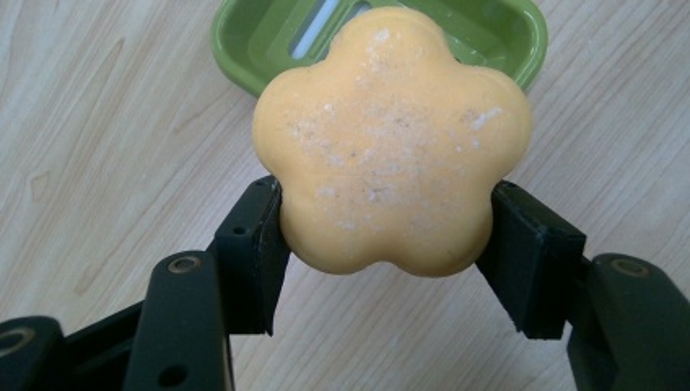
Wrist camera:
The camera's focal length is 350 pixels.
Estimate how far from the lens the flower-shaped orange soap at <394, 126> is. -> about 6.6 centimeters
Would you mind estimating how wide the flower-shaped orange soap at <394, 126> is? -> about 5.3 centimeters
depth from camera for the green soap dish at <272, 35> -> about 17.4 centimeters
